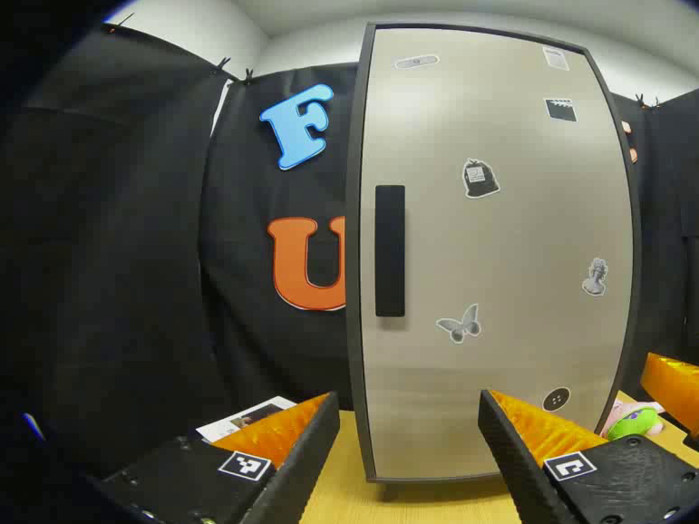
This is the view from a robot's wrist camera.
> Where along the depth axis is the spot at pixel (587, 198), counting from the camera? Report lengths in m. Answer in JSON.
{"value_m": 0.249}
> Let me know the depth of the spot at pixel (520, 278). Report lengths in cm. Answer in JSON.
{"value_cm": 27.1}
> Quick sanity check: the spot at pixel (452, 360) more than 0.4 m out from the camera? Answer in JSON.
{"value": false}
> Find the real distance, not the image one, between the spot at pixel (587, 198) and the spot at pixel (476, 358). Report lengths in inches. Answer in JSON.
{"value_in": 10.1}
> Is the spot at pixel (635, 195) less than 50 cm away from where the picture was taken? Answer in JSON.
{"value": true}
